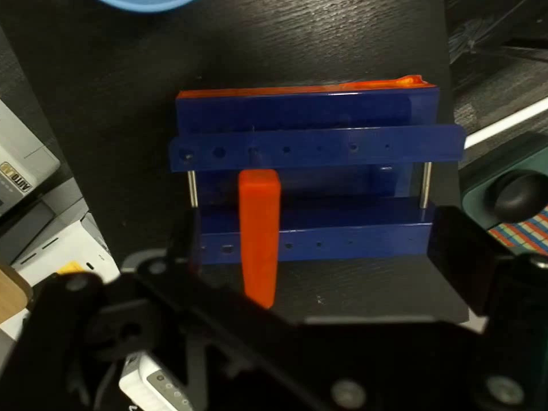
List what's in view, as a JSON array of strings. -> ["dark tabletop", "blue rack-like fixture", "orange bar", "metal rods", "black gripper parts", "light blue rounded object", "white device with buttons", "dark green object with a black knob-like part", "multicolored striped item"]
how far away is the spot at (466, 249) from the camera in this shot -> ~0.140 m.
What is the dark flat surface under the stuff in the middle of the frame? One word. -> table
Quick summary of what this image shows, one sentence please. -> A wrist or gripper camera looks down at a dark tabletop with a blue rack-like fixture, an orange bar leaning on it, and black gripper parts along the bottom edge.
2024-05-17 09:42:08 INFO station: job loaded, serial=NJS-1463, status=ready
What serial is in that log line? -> NJS-1463
